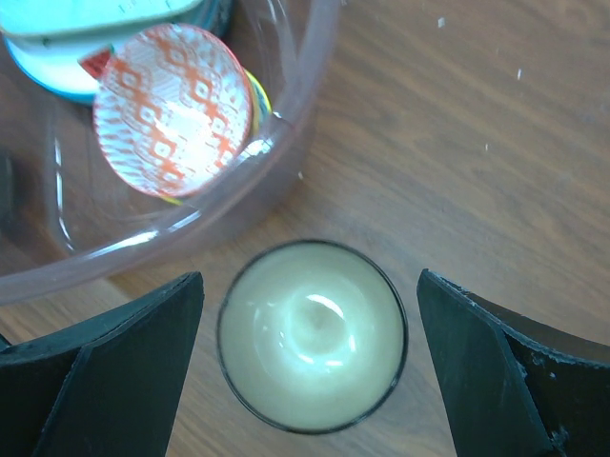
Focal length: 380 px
Query: Which sits further from the lens, the point at x=455, y=118 or the point at x=127, y=178? Tell me briefly.
Result: Farther: the point at x=455, y=118
Query: How much distance lies between the point at x=18, y=81 and the point at x=362, y=431, point to point? Tell me briefly.
Result: Roughly 0.480 m.
Query: What distance separates the point at x=90, y=371 from the point at x=531, y=324? Tell me briefly.
Result: Around 0.100 m, point to point.
